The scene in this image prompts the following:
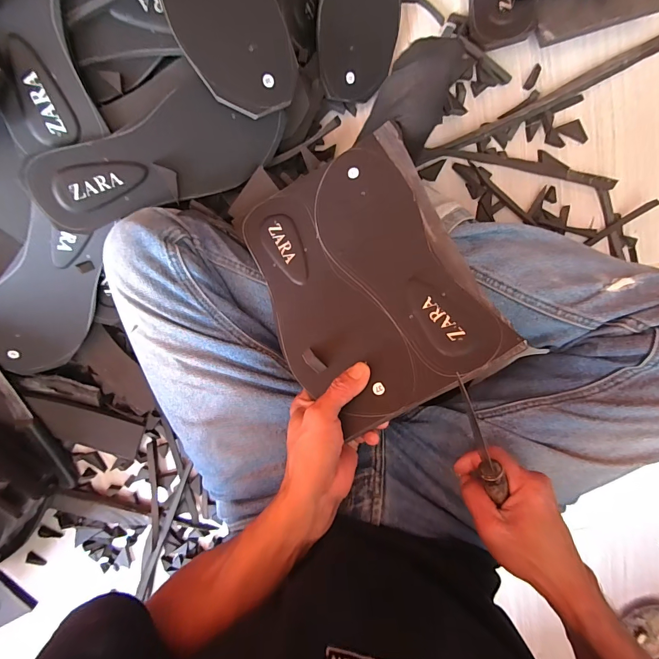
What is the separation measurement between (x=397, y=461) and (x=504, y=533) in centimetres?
11.9

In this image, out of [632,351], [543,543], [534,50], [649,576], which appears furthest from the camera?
[649,576]

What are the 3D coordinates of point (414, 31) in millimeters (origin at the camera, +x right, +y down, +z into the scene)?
(104, -365, 426)

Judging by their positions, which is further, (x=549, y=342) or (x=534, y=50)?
(x=534, y=50)

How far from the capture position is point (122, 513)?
50.4 centimetres

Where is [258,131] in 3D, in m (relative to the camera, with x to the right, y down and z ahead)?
(-0.077, -0.214, 0.376)

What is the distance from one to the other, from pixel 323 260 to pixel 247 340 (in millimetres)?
112

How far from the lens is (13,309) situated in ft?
1.295

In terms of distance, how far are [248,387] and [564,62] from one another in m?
0.560

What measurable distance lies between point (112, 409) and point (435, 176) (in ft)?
1.763

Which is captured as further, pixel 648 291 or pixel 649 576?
pixel 649 576

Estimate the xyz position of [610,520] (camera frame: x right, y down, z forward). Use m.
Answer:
(0.466, 0.317, 0.578)

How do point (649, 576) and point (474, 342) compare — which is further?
point (649, 576)

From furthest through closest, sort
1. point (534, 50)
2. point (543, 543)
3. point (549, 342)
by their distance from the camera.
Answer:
point (534, 50) > point (549, 342) > point (543, 543)

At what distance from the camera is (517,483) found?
0.934ft

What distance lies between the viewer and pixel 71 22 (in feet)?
0.981

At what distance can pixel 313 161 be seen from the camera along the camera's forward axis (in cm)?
40.6

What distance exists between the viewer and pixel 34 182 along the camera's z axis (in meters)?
0.311

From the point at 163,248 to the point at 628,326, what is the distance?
0.423 m

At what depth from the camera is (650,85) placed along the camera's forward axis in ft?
1.485

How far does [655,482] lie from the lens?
0.563 metres

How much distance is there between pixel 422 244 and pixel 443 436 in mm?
202

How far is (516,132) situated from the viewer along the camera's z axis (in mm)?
449
